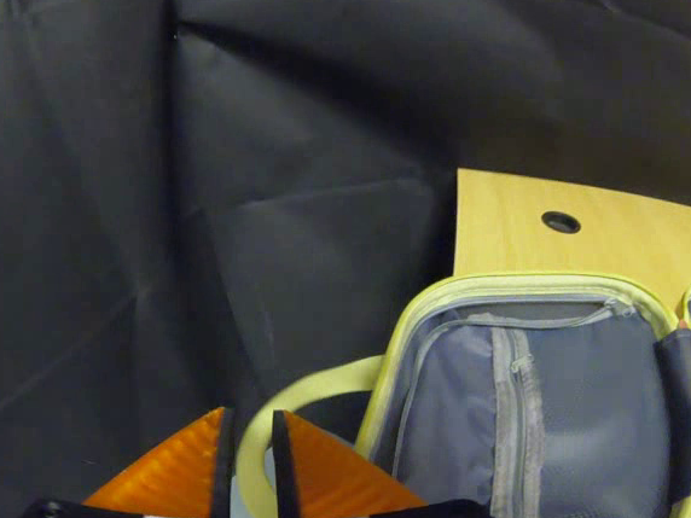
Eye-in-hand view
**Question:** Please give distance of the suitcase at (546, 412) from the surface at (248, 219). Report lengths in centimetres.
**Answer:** 49.6

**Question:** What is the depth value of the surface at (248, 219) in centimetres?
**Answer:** 57.4

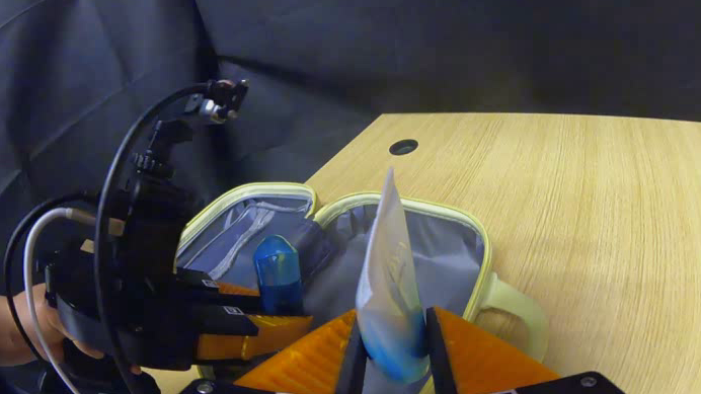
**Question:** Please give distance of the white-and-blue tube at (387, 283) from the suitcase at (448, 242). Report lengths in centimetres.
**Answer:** 23.0

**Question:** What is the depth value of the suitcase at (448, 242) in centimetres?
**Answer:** 32.7

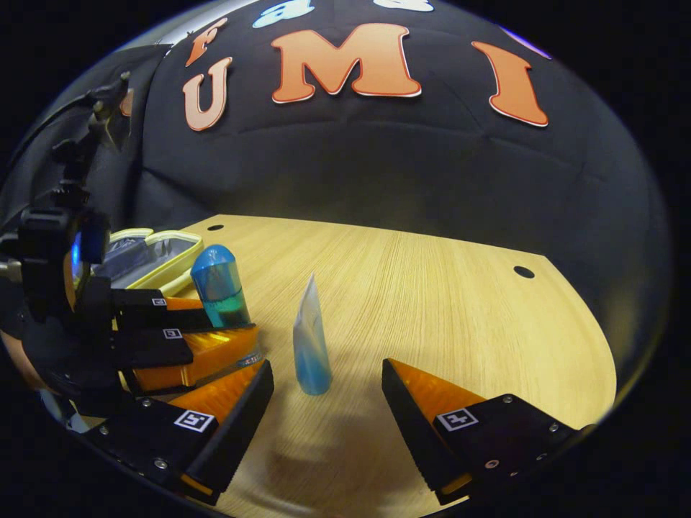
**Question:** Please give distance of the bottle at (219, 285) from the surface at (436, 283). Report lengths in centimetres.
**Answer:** 33.5

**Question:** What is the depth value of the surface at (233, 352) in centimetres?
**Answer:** 16.7

